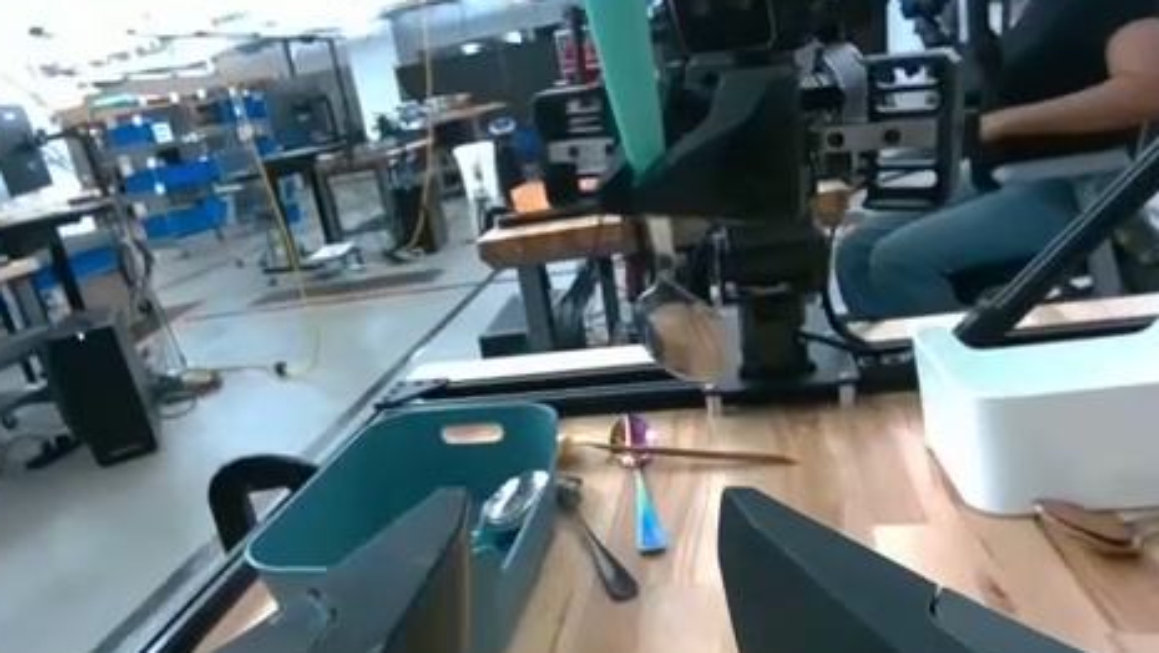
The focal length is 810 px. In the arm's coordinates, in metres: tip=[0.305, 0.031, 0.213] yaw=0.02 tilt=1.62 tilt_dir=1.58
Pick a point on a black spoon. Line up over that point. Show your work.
Black spoon: pixel (616, 579)
Where the gripper would land: below the image
Gap right in the image ≈ 0.006 m
Gap up in the image ≈ 0.337 m
Image right, in the arm's axes = (cos(yaw), sin(yaw)) = (cos(0.02), sin(0.02)) = (1.000, 0.020)
Image up, in the arm's axes = (-sin(yaw), cos(yaw)) = (-0.020, 1.000)
Move = gap right · image right + gap up · image up = 0.006 · (1.000, 0.020) + 0.337 · (-0.020, 1.000) = (-0.001, 0.337) m
Goal = tip + move = (0.305, 0.031) + (-0.001, 0.337) = (0.304, 0.368) m
Length of the move = √((-0.001)² + 0.337²) = 0.337 m
Lined up before moving (within 0.02 m)? 0.337 ≥ 0.02, so no
